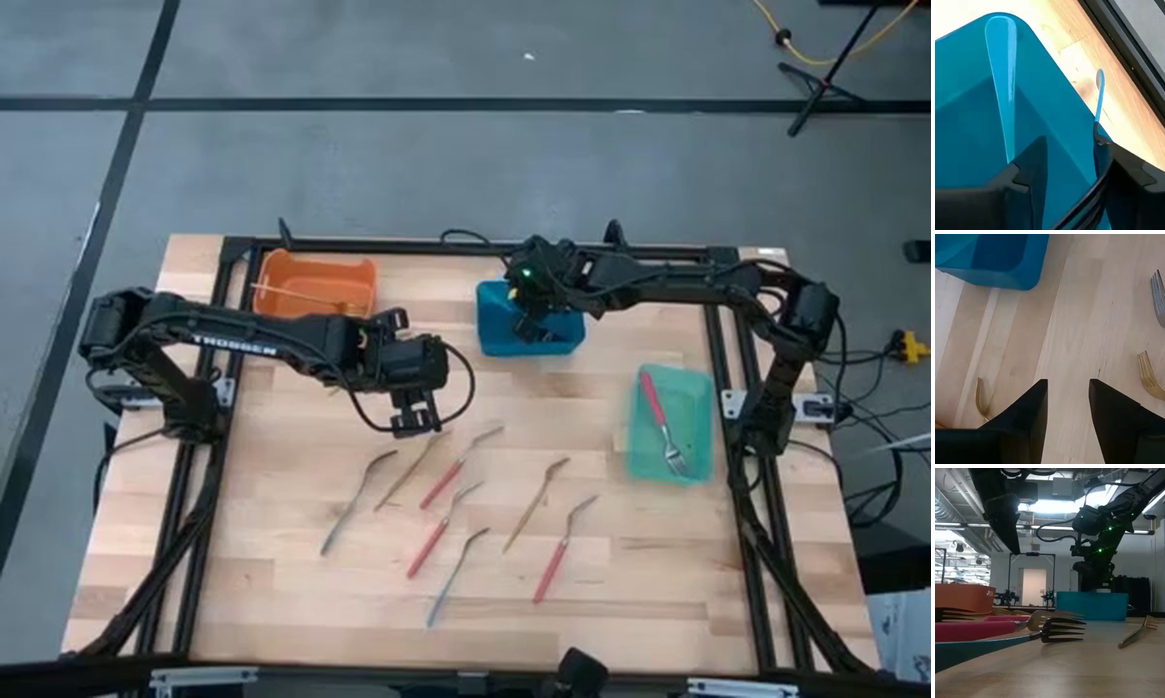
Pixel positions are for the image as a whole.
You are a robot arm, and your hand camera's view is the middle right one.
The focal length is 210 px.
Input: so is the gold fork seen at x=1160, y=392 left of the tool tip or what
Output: No
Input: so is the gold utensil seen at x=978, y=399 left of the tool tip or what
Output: Yes
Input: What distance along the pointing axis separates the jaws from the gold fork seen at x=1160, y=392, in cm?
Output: 8.8
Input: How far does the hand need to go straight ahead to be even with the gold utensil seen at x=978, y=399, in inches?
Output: 5.3
